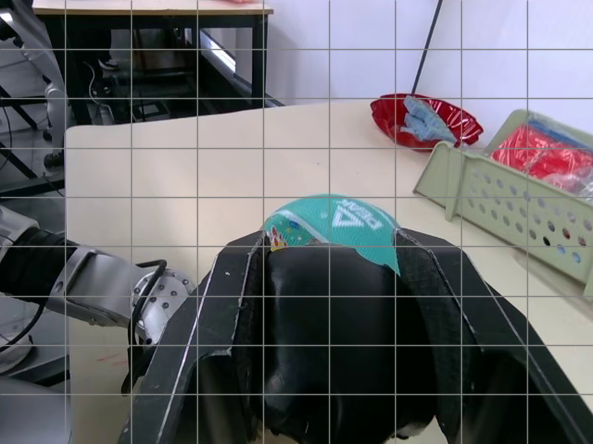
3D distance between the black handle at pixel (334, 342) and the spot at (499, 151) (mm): 672
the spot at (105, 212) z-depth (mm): 516
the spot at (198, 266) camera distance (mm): 449
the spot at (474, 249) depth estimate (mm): 502
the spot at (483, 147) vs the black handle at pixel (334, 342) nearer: black handle at pixel (334, 342)
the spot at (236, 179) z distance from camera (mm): 597
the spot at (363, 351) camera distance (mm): 67
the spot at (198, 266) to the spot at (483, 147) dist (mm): 562
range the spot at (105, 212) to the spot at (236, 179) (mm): 202
